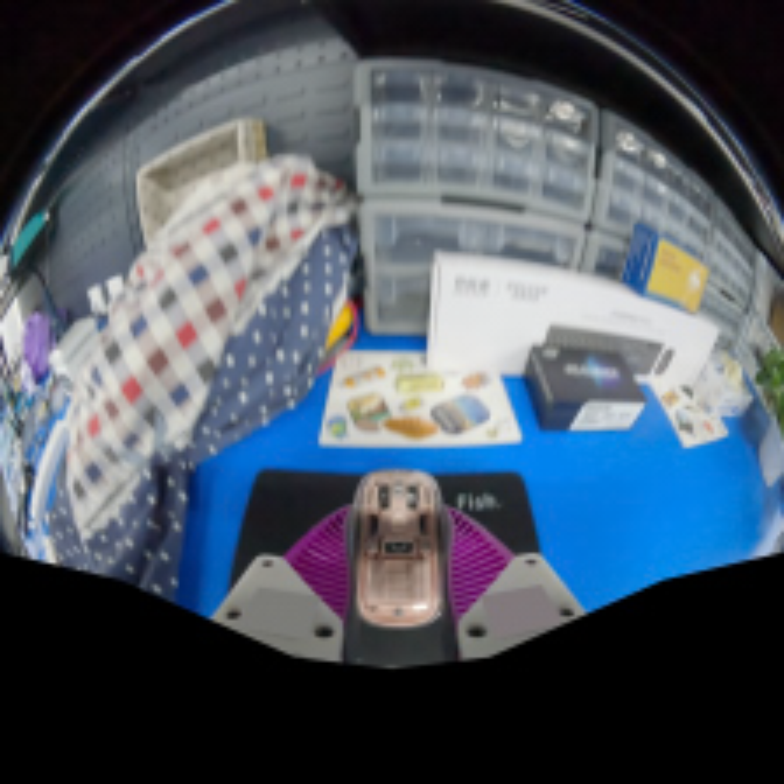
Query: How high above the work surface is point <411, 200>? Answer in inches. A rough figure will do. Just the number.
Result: 8
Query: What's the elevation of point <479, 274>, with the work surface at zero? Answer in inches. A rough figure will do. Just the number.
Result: 5
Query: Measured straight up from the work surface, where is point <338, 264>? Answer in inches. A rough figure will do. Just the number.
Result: 5
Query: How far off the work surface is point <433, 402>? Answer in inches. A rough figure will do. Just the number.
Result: 0
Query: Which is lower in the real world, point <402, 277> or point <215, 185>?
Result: point <402, 277>
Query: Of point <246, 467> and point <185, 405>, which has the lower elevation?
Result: point <246, 467>
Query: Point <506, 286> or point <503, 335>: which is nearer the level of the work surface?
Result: point <503, 335>
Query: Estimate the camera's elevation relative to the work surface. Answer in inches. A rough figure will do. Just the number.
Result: 10
